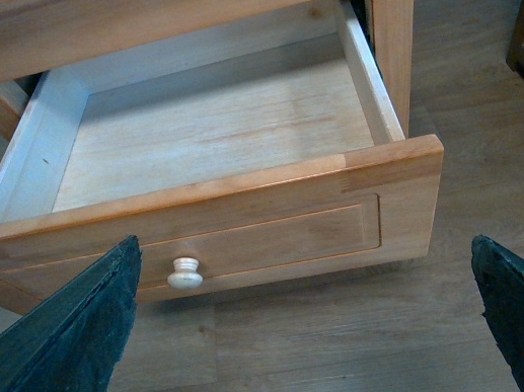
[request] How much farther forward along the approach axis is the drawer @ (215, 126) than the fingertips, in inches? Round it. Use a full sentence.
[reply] The approach-axis offset between the TCP and the drawer @ (215, 126) is 12 inches.
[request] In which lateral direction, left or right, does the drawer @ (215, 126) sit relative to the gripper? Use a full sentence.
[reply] To grasp the drawer @ (215, 126), the jaws have to slide left.
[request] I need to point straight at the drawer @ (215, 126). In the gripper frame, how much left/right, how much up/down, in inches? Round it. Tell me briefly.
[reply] Shift 2 inches to the left and 5 inches down.
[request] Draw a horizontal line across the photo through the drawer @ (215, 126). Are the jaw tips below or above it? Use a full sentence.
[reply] The jaw tips appear below the drawer @ (215, 126) in the photo.
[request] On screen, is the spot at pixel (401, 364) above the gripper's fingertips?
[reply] No.
